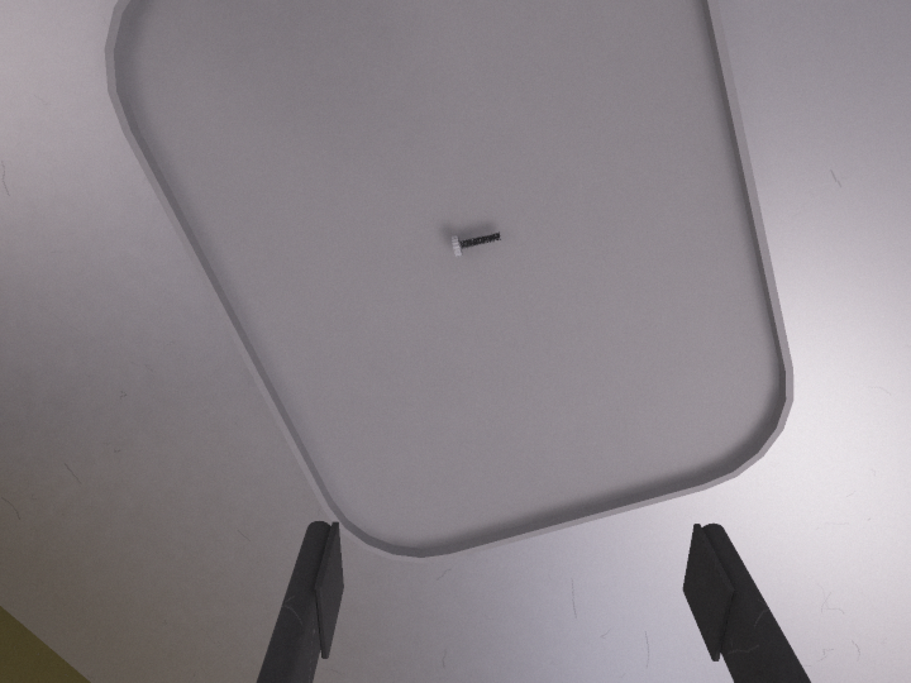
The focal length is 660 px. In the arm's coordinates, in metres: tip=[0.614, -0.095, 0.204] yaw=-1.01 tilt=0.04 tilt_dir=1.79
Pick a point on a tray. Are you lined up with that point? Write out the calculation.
Tray: pixel (500, 339)
Where the gripper would land: (500, 325)
Error right in the picture: about 0.000 m
Error up in the picture: about -0.007 m
Picture right, in the arm's axes = (cos(yaw), sin(yaw)) = (cos(-1.01), sin(-1.01)) = (0.532, -0.847)
Picture up, in the arm's axes = (-sin(yaw), cos(yaw)) = (0.847, 0.532)
Move = error right * picture right + error up * picture up = 0.000 * (0.532, -0.847) + (-0.007) * (0.847, 0.532) = (-0.006, -0.004) m
New position = tip + move = (0.614, -0.095) + (-0.006, -0.004) = (0.608, -0.099) m
Length of the move = sqrt((-0.006)^2 + (-0.004)^2) = 0.007 m
Lined up (within 0.02 m)? 0.007 < 0.02, so yes
